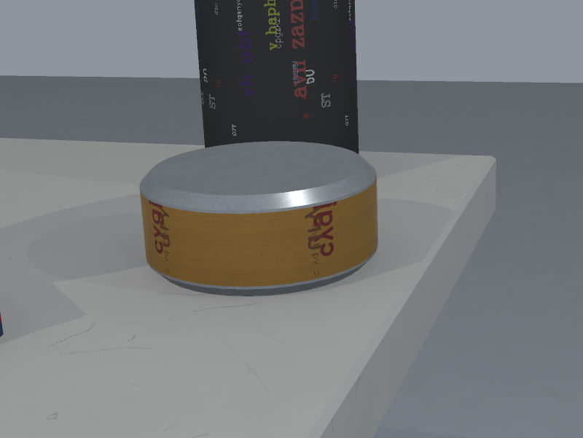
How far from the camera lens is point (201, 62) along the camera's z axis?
456 millimetres

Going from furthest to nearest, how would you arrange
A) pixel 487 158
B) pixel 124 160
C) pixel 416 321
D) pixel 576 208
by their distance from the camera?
1. pixel 576 208
2. pixel 124 160
3. pixel 487 158
4. pixel 416 321

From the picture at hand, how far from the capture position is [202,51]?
1.484ft

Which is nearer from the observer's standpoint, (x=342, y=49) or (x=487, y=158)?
(x=342, y=49)

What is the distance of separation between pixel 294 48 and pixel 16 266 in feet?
0.485

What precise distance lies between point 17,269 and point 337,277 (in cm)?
12.1

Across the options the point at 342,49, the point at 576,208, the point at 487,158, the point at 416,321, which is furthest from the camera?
the point at 576,208

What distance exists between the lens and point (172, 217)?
337 millimetres

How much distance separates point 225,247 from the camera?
1.082ft

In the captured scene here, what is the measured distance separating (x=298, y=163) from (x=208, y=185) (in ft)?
0.126

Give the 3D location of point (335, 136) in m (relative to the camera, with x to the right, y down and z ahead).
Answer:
(0.020, -0.037, 0.453)

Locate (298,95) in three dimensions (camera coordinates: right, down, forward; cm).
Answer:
(0.3, -5.3, 43.9)

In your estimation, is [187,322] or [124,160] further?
[124,160]

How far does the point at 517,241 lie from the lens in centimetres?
254.8

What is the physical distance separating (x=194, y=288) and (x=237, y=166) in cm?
4.9

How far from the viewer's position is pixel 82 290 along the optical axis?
0.351 metres

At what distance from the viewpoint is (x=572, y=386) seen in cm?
179.2

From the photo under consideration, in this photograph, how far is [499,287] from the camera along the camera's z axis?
2261mm

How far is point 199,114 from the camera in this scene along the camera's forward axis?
430.7 cm

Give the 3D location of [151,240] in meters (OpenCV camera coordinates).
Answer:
(-0.048, 0.007, 0.351)

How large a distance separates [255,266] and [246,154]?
6.5 cm

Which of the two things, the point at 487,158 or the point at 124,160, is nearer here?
the point at 487,158

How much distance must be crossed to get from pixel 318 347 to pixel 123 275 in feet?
0.317
